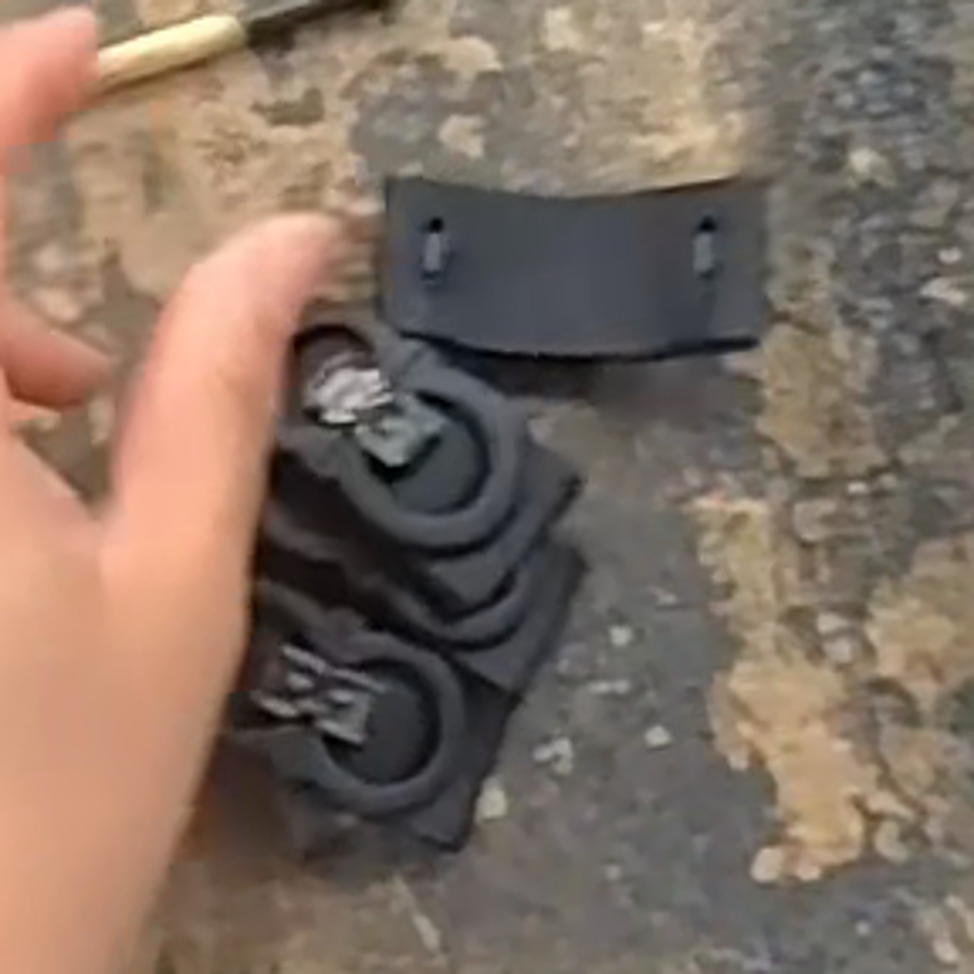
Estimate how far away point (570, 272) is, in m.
0.315
